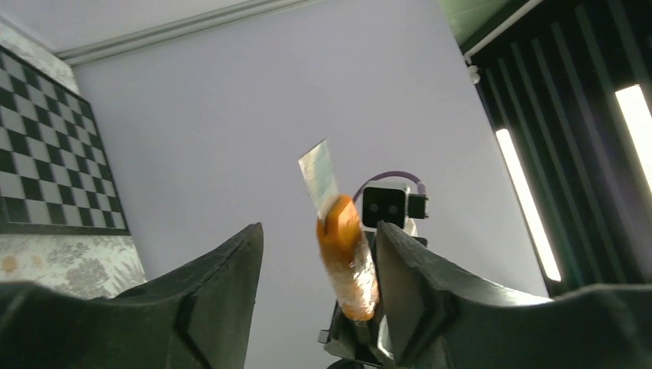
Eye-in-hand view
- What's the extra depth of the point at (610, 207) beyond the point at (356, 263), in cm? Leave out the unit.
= 179.9
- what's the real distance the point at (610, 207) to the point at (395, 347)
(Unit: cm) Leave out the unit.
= 245.4
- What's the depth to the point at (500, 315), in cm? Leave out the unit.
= 4.7
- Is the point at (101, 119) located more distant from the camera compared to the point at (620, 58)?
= No.
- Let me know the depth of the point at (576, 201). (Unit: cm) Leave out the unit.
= 208.1
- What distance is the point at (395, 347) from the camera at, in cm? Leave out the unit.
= 12.1
